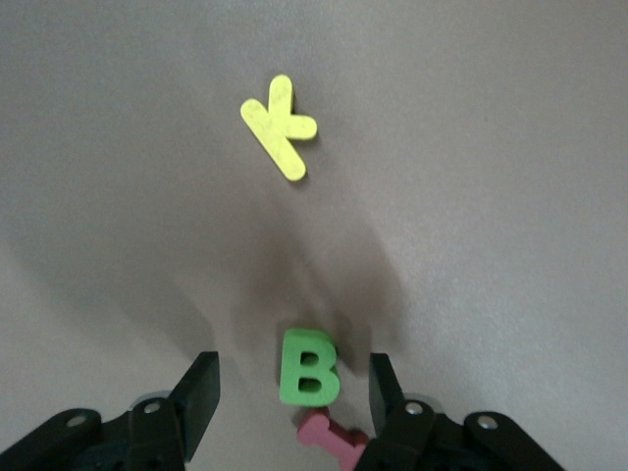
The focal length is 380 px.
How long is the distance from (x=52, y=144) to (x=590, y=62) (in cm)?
20.6

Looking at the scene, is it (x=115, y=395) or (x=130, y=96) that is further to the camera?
(x=115, y=395)

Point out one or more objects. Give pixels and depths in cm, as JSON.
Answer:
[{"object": "pink letter", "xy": [334, 440], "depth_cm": 16.1}]

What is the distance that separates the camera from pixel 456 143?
0.14 meters

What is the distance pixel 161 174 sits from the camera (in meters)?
0.15

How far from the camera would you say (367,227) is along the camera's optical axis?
0.15m

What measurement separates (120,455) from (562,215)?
0.563ft

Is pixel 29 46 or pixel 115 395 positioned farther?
pixel 115 395

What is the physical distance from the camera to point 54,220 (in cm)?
15.4

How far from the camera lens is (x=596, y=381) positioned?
0.531 ft

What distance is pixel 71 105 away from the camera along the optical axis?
0.476ft

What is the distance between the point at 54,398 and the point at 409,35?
214 millimetres

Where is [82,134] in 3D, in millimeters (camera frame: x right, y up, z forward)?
(-91, 41, 147)

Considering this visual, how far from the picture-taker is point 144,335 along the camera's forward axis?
0.16 m

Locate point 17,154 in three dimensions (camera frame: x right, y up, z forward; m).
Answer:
(-0.119, 0.034, 0.149)

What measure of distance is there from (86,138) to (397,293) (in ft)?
0.45

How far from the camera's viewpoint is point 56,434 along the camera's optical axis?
9.9cm
